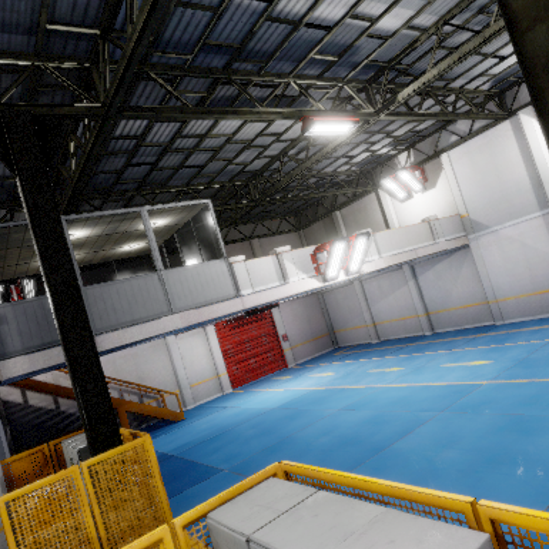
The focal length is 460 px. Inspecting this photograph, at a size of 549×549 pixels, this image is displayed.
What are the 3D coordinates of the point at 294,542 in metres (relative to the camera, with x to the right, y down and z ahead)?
(0.13, 1.55, 2.66)

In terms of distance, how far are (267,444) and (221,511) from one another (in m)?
9.90

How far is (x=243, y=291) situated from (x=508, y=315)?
40.4ft

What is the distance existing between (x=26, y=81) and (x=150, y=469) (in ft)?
25.1

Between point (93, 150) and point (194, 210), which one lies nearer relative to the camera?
point (93, 150)

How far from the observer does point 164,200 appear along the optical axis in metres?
19.3

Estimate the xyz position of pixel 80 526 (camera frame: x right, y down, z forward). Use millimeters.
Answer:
(-2919, 3852, 7343)

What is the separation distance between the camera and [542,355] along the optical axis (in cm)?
1248

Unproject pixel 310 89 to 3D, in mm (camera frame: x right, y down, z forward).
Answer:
(1046, -5187, 12624)

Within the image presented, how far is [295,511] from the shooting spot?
3.05 metres

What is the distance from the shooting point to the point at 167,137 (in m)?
13.5

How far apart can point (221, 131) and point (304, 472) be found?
478 inches

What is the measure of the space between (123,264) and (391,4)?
1824cm

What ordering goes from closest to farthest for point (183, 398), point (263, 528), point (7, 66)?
point (263, 528) < point (7, 66) < point (183, 398)

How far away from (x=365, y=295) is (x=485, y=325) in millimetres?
7549

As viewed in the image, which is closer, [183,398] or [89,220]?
[89,220]

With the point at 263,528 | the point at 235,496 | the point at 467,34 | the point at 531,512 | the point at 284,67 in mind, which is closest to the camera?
the point at 531,512

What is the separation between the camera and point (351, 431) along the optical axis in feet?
37.9

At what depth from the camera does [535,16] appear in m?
2.34

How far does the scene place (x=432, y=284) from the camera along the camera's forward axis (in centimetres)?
2210

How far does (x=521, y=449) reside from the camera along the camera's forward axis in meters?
7.48

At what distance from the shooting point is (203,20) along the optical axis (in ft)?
28.8

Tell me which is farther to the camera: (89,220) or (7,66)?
(89,220)
